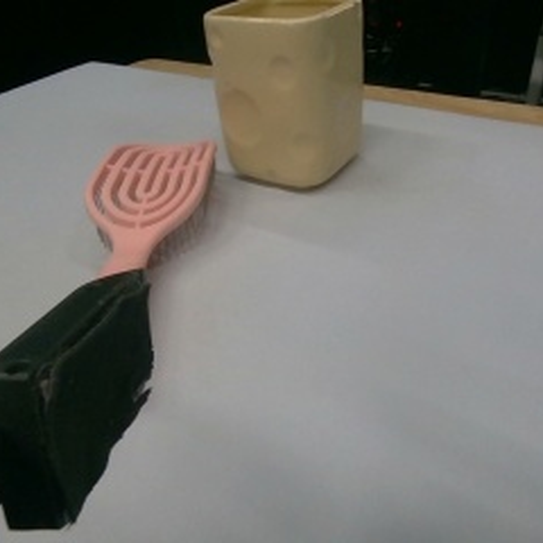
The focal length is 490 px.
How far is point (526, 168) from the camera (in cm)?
34.5
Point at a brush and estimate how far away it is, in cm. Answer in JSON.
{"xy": [145, 193], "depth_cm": 29.3}
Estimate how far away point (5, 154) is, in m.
0.433
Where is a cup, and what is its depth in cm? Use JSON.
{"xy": [288, 91], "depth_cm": 29.3}
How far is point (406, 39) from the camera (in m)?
1.731
